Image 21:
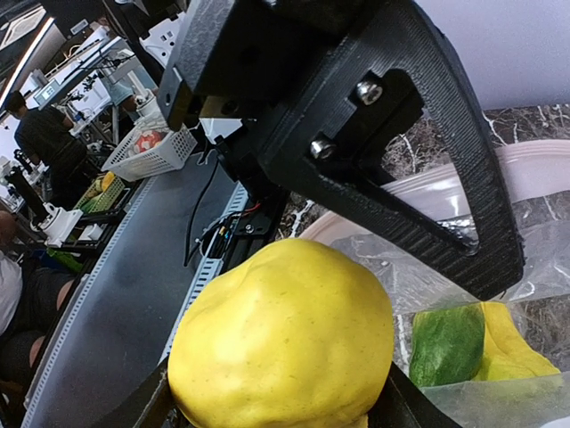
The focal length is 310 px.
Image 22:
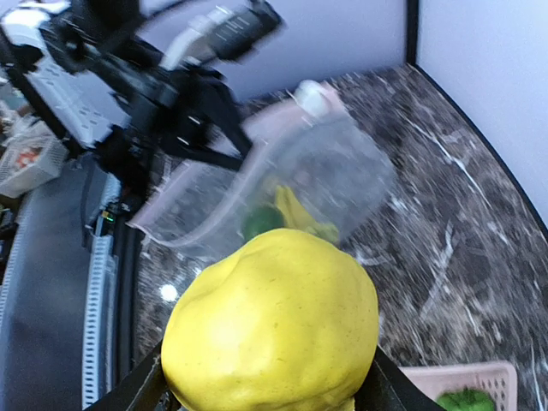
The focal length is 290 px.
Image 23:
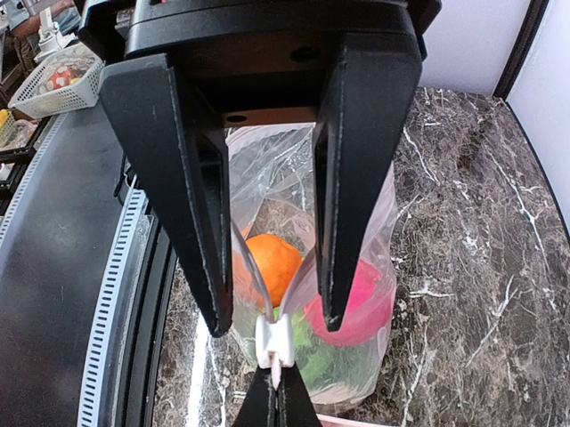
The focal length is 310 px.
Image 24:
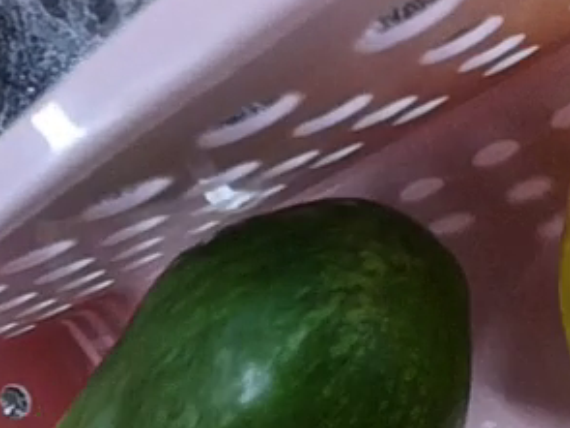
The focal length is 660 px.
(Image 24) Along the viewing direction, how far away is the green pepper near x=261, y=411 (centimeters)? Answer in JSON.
{"estimate_cm": 7.3}
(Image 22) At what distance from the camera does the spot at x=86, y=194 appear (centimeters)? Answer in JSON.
{"estimate_cm": 64.9}
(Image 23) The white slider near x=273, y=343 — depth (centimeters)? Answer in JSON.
{"estimate_cm": 8.3}
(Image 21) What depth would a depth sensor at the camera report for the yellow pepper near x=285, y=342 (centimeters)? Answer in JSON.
{"estimate_cm": 6.6}
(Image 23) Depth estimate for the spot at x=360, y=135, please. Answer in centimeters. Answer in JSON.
{"estimate_cm": 6.2}
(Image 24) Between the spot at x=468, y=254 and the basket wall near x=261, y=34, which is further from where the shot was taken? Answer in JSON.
{"estimate": "spot at x=468, y=254"}
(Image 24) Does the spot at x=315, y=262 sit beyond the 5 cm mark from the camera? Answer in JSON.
{"estimate": true}
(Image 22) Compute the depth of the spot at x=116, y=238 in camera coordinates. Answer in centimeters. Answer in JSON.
{"estimate_cm": 54.1}
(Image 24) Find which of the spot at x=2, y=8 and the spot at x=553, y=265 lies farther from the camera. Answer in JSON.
{"estimate": "spot at x=2, y=8"}
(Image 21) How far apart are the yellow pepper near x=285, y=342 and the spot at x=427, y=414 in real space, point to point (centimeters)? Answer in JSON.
{"estimate_cm": 4.0}
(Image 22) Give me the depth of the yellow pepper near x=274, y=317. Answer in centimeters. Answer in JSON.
{"estimate_cm": 6.7}
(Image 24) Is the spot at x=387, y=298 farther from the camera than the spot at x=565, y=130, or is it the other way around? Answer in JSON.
{"estimate": "spot at x=565, y=130"}
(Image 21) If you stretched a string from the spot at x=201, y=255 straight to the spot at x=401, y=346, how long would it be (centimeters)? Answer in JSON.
{"estimate_cm": 35.9}
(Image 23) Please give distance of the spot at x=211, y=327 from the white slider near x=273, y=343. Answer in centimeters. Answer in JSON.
{"estimate_cm": 1.9}
